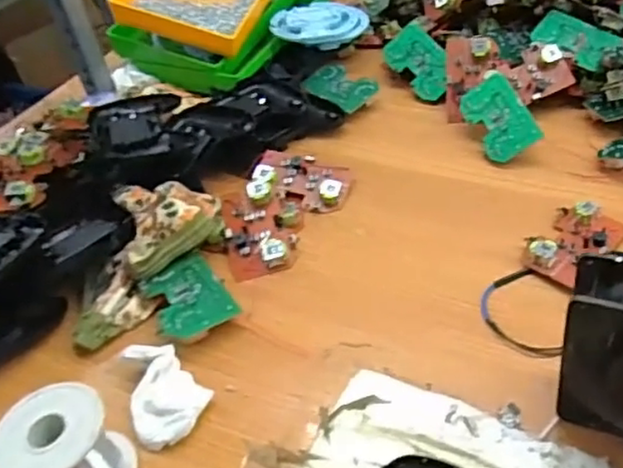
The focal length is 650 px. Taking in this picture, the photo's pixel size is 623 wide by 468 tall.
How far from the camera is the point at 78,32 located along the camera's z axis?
2.404 ft

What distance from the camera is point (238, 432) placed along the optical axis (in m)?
0.456

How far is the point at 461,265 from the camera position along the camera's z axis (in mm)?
525

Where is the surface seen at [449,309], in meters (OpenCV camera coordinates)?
(0.107, 0.058, 0.498)

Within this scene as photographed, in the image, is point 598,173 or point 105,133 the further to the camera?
point 105,133

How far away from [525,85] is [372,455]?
16.24 inches

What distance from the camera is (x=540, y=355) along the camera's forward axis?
45.2cm

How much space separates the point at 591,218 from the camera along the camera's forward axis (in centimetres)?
52.2

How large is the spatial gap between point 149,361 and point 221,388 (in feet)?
0.182

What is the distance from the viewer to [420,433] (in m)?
0.427

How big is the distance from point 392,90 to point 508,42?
14.2 cm

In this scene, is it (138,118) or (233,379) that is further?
(138,118)

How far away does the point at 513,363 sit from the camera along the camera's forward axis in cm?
45.4

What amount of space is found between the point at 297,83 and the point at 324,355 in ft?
1.194

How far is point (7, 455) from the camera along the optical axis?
15.71 inches

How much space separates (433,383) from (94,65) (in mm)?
542

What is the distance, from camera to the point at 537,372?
1.454 feet

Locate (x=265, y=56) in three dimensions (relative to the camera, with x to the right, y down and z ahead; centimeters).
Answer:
(-5.4, -21.5, 77.8)

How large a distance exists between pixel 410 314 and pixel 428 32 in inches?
14.59

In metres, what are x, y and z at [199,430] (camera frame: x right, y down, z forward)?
(-0.073, 0.131, 0.461)

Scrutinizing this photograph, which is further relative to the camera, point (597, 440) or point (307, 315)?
point (307, 315)

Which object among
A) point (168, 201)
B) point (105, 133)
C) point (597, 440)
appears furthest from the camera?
point (105, 133)

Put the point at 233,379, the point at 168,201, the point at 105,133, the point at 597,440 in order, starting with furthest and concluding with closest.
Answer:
the point at 105,133
the point at 168,201
the point at 233,379
the point at 597,440
